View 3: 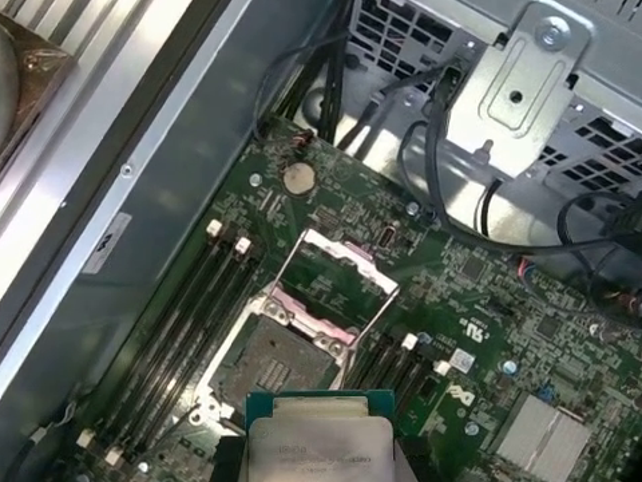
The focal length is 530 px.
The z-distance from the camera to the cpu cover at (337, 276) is 13.1 inches.
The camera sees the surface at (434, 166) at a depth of 11.2 inches.
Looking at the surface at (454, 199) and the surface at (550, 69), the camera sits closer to the surface at (550, 69).
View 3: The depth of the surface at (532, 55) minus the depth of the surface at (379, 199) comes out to -2.9 inches.
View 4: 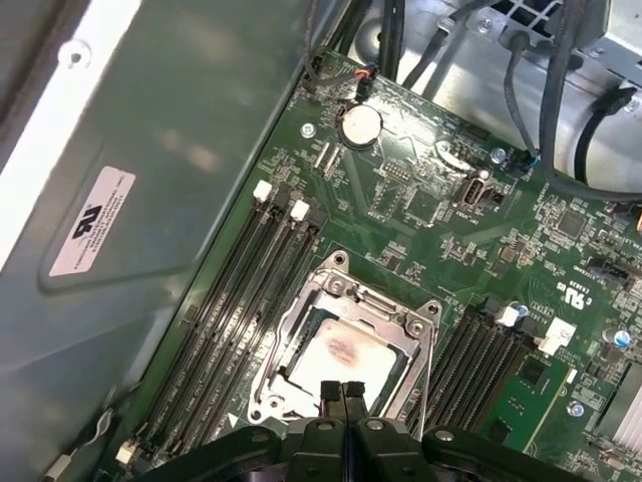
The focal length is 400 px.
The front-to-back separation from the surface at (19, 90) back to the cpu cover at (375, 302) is 5.6 inches.
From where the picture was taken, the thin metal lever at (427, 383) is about 8.2 inches away.
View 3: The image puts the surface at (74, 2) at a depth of 14.6 inches.
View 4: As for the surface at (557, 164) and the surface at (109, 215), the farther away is the surface at (557, 164).
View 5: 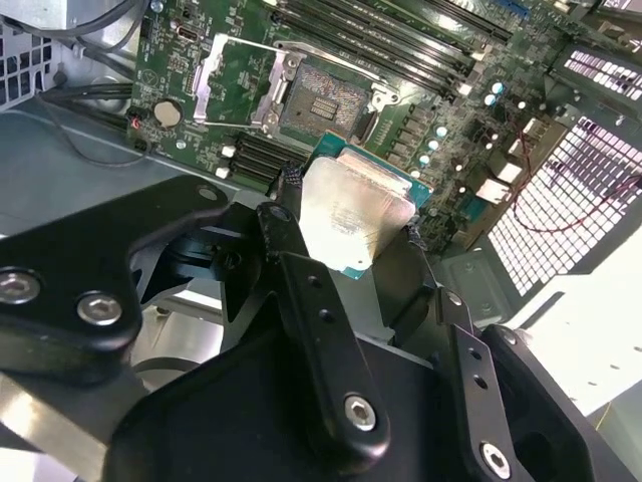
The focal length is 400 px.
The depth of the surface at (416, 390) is 3.2 inches.
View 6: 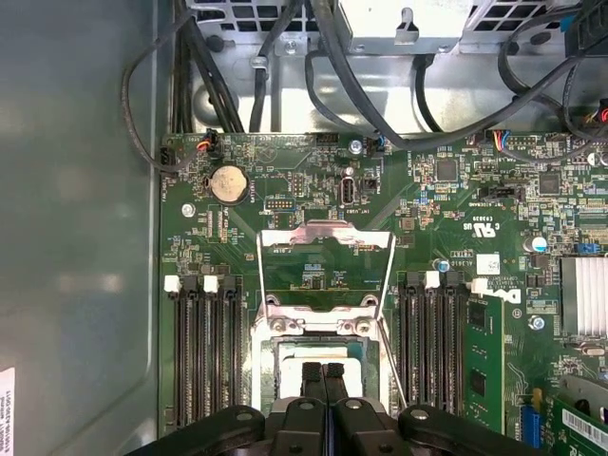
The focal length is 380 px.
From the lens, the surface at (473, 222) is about 8.3 inches away.
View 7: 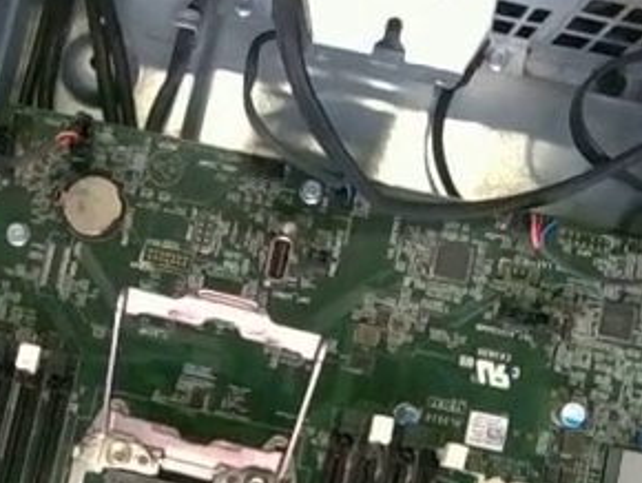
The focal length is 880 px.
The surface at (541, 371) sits 11.9 inches from the camera.
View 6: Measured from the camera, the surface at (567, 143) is 8.4 inches away.
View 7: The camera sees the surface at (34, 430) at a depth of 11.0 inches.
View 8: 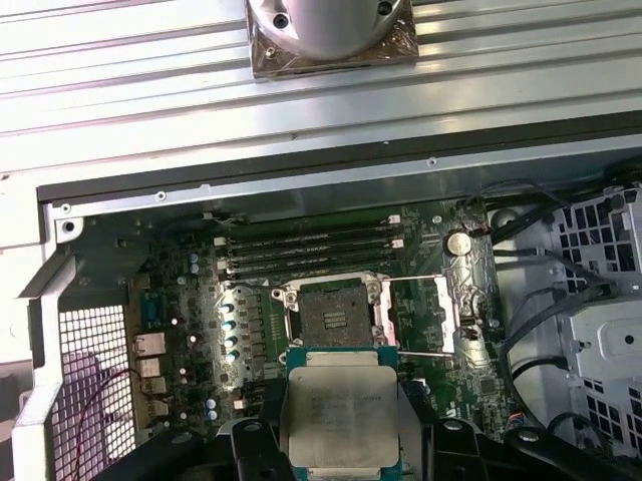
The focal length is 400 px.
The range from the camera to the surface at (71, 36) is 14.9 inches.
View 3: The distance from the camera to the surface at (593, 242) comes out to 12.6 inches.
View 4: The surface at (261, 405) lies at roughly 8.2 inches from the camera.
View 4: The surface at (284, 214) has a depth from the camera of 7.9 inches.
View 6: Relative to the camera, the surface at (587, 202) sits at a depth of 8.3 inches.
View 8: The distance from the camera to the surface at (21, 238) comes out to 7.9 inches.
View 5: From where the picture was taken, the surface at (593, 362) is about 20.0 inches away.
